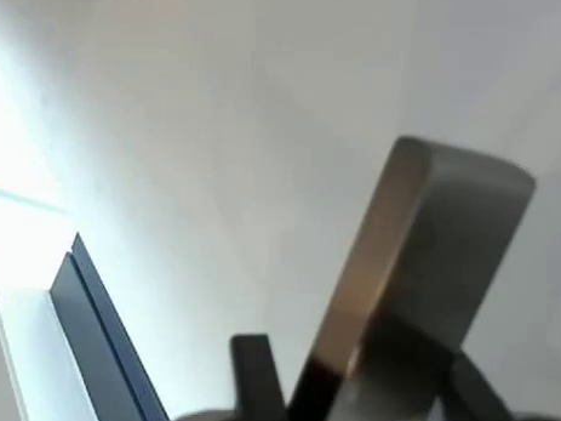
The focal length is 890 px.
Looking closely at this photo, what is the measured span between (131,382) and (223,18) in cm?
34.4

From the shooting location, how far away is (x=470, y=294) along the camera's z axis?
0.148 metres

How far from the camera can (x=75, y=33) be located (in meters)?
0.577

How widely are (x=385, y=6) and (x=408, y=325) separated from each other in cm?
16.5

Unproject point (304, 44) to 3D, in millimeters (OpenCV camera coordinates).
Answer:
(8, -59, 328)

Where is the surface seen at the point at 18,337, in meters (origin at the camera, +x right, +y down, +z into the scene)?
(-0.224, 0.109, 0.738)

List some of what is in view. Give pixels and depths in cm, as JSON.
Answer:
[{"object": "silver lever handle", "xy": [431, 232], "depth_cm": 14.1}]

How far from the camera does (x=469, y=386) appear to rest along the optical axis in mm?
148

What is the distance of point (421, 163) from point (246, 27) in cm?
24.2

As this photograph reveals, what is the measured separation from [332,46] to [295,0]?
0.119 feet

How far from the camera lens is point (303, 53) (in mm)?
328

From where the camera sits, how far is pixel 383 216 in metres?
0.146

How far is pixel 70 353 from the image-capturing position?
75.1 centimetres

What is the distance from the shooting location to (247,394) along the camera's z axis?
0.465 feet

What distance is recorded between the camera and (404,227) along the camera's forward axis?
141 mm
